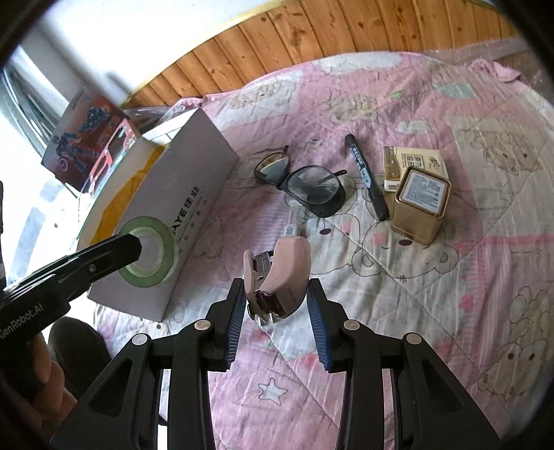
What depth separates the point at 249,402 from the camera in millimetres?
164

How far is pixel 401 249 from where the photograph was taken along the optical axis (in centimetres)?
17.9

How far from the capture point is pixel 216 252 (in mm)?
278

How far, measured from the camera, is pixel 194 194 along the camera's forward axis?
0.294m

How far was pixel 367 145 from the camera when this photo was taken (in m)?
0.257

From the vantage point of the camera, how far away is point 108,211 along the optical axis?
35.1 cm

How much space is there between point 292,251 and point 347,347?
0.061 meters

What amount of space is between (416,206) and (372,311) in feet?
0.321

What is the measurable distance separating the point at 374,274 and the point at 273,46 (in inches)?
23.99

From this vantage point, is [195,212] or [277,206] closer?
[277,206]

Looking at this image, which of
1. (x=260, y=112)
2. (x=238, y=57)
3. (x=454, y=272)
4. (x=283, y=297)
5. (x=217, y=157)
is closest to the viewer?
(x=283, y=297)

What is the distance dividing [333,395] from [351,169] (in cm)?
24.9

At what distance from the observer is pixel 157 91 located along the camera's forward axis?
634 mm

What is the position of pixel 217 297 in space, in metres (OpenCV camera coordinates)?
(-0.068, 0.082, 0.243)

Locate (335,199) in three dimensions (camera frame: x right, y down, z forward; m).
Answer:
(0.068, -0.033, 0.226)

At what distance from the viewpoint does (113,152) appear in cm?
65.0

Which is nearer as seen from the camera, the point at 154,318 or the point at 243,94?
the point at 154,318

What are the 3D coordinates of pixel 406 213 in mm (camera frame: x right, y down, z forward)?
(113, -14, 157)

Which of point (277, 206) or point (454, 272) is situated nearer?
point (454, 272)

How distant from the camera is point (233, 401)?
0.553 feet

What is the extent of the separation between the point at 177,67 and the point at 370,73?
0.618m

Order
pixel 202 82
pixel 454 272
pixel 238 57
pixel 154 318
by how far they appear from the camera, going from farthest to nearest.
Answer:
pixel 202 82, pixel 238 57, pixel 154 318, pixel 454 272

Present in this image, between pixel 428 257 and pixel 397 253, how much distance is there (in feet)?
0.110
